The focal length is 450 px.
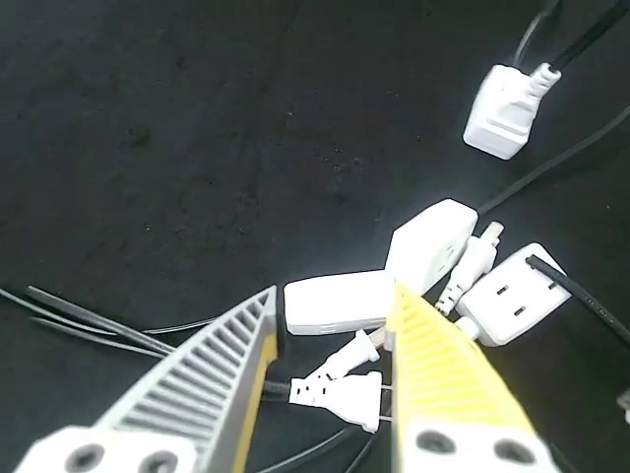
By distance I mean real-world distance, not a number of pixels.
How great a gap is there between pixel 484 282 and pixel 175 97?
0.626 ft

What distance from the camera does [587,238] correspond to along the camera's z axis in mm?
247

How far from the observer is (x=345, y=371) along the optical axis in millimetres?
195

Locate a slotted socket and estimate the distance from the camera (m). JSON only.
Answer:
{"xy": [511, 296], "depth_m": 0.210}

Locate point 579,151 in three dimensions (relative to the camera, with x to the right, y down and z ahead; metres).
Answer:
(0.163, -0.048, 0.267)

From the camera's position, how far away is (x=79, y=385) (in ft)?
0.642

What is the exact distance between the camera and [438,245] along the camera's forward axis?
0.199 m

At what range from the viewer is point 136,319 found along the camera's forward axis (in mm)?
208

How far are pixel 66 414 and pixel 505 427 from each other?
0.183m

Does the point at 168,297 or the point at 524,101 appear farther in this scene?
the point at 524,101

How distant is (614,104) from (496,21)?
0.303 feet

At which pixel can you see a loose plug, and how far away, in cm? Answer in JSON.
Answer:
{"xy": [340, 389], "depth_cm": 19.0}

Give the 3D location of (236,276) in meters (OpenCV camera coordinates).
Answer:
(-0.033, 0.022, 0.219)

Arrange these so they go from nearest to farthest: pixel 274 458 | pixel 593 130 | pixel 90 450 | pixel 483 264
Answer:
pixel 90 450 < pixel 274 458 < pixel 483 264 < pixel 593 130

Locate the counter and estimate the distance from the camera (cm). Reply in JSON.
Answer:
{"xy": [148, 148], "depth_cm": 23.9}

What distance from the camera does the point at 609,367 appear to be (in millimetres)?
222

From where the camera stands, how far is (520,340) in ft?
0.729

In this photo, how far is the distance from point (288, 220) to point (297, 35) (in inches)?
4.85

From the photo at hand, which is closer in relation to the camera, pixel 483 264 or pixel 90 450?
pixel 90 450

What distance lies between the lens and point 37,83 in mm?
246

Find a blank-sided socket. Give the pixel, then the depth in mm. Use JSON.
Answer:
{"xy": [330, 300], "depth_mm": 192}
